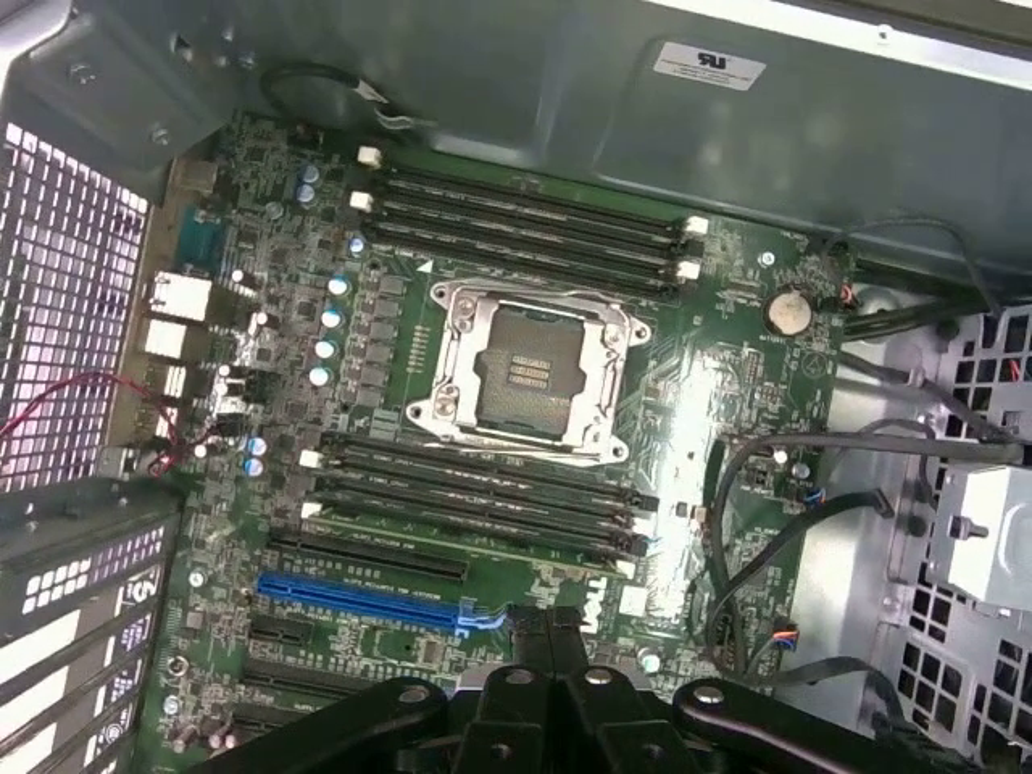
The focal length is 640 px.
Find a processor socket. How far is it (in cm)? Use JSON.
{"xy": [532, 358], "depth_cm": 29.6}
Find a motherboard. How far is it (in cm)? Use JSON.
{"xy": [468, 379], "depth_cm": 29.0}
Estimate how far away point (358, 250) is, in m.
0.290
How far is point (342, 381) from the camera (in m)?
0.295
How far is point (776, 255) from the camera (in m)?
0.305
